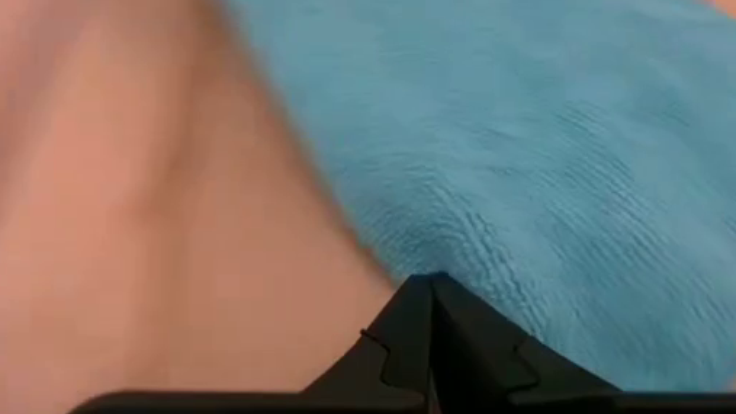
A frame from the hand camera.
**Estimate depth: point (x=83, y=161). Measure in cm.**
About 12.3 centimetres

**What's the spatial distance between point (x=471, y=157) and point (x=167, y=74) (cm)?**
About 9.1 centimetres

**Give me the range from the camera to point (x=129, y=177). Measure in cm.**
About 12.1 centimetres

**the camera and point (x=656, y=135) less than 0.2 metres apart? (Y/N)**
Y

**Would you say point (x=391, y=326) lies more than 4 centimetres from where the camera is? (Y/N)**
Y

